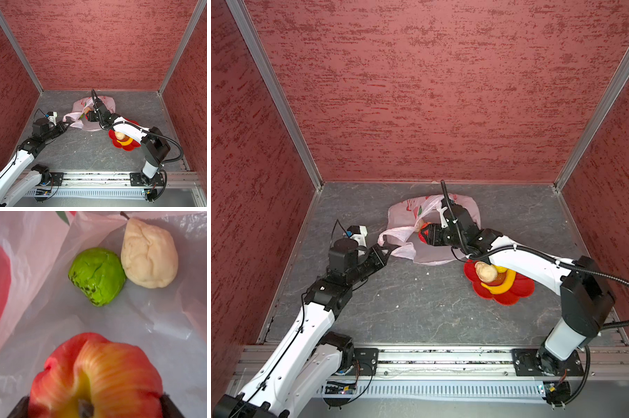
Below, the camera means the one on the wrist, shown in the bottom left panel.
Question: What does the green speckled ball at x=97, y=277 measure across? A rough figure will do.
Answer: 7 cm.

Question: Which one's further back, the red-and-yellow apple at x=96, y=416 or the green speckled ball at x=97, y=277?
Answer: The green speckled ball.

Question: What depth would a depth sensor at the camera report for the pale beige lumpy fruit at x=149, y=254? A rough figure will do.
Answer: 24 cm.

